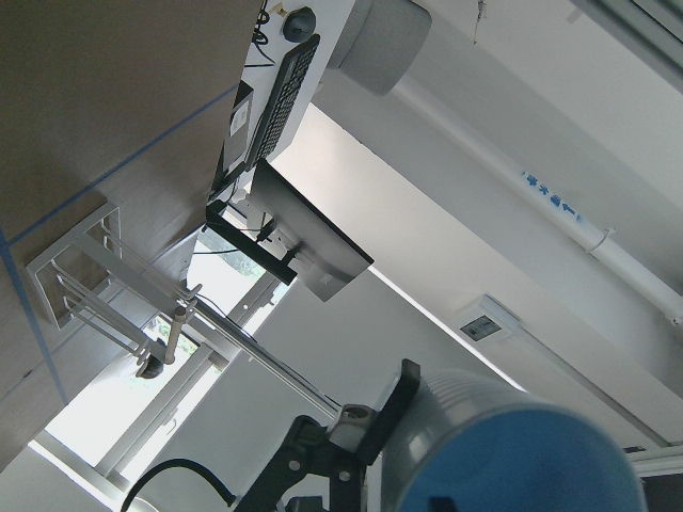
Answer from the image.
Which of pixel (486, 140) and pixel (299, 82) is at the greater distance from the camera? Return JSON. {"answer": "pixel (486, 140)"}
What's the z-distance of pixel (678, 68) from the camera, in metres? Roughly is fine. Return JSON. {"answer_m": 0.4}
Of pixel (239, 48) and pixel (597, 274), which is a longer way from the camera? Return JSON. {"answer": "pixel (597, 274)"}
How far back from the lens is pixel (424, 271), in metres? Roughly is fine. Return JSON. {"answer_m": 2.8}
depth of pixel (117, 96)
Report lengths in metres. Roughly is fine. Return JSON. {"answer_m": 0.5}
